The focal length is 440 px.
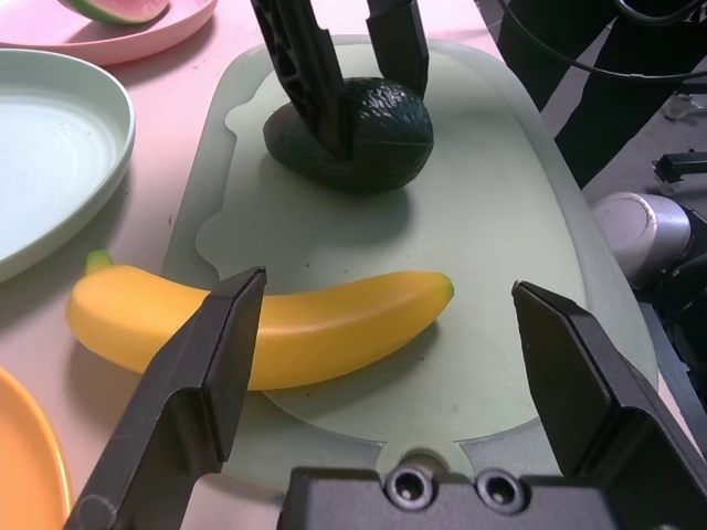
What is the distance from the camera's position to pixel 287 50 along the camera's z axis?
18.0 cm

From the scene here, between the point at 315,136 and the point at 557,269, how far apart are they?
13.1 centimetres

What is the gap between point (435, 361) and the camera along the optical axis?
0.176 meters

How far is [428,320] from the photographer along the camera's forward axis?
0.547ft

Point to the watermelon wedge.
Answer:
(117, 10)

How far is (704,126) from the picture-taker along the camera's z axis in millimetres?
1646

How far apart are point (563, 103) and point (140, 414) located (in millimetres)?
1998

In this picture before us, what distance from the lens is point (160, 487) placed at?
72 mm

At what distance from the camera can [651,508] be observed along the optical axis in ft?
0.239

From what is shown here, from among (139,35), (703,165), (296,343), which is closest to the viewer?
(296,343)

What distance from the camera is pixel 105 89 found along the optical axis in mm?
249

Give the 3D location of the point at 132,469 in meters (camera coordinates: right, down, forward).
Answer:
(-0.033, 0.030, 0.064)

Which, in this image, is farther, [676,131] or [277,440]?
[676,131]

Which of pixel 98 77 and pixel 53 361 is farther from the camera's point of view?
pixel 98 77

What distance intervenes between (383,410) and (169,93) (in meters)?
0.251

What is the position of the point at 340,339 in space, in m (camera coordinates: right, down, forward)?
(-0.004, 0.025, 0.151)

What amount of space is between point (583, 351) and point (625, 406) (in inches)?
0.57

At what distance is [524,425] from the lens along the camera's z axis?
160 millimetres
